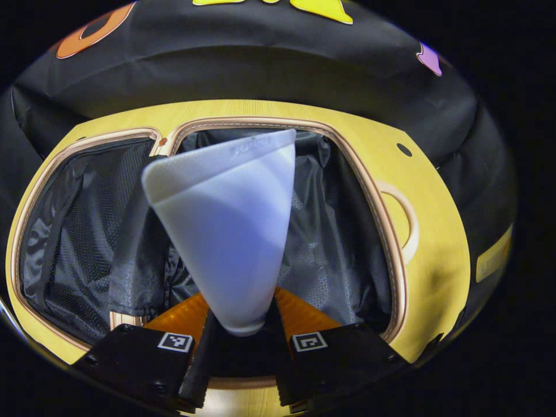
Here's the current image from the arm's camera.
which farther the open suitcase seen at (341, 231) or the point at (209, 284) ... open suitcase seen at (341, 231)
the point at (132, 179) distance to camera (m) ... 0.156
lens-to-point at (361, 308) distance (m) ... 0.160
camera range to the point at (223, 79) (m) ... 0.304
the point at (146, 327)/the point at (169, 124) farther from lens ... point at (169, 124)
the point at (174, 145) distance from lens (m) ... 0.178
